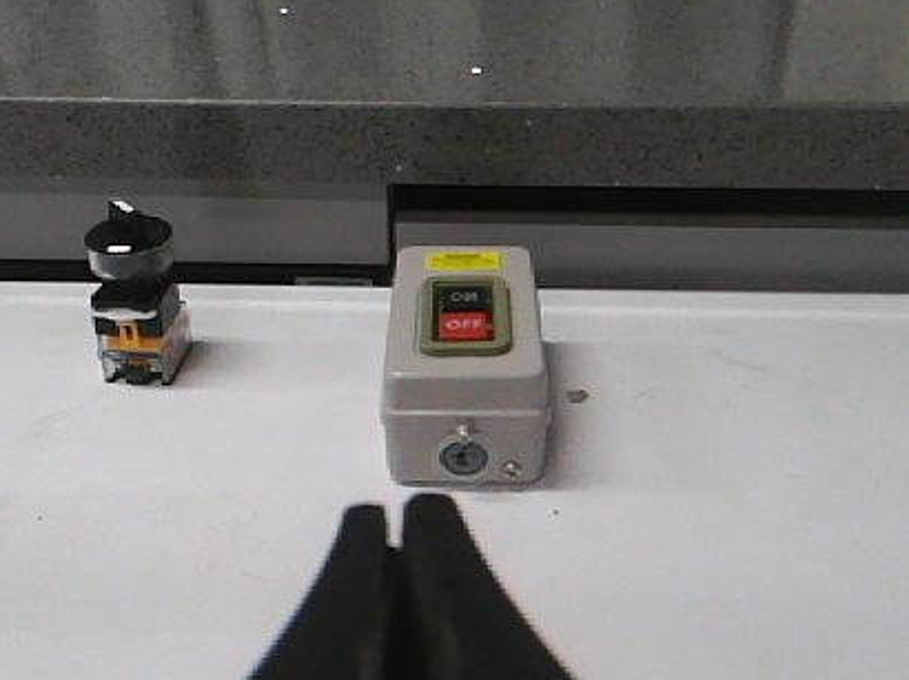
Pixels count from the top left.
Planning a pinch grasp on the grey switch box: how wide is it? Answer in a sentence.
The real-world width of the grey switch box is close to 5.4 cm.

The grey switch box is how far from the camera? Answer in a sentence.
Judging by eye, the grey switch box is 37.3 cm from the camera.

